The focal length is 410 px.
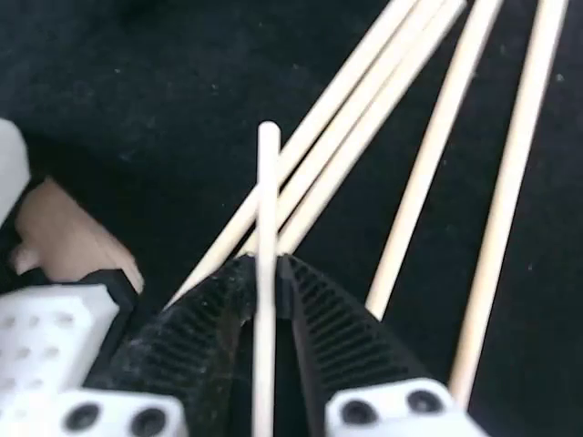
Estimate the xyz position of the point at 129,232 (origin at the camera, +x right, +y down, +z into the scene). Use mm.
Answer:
(-49, 6, 131)

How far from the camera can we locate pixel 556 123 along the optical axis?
0.114 metres

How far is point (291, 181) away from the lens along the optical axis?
124 mm

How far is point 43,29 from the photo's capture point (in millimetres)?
127

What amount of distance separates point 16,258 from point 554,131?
0.548ft

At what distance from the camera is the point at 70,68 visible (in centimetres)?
12.8

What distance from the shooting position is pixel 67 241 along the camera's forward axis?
133 millimetres

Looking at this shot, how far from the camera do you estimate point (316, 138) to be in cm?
12.2

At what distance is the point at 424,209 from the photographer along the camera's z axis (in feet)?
0.392

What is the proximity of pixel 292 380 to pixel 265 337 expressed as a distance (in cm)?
1.6

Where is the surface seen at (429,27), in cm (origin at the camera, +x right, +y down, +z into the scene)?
(4.0, -5.1, 11.5)

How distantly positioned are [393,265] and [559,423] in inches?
2.66

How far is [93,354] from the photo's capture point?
12.4 cm

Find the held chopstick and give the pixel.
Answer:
(266, 182)

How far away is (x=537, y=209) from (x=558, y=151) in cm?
1.7
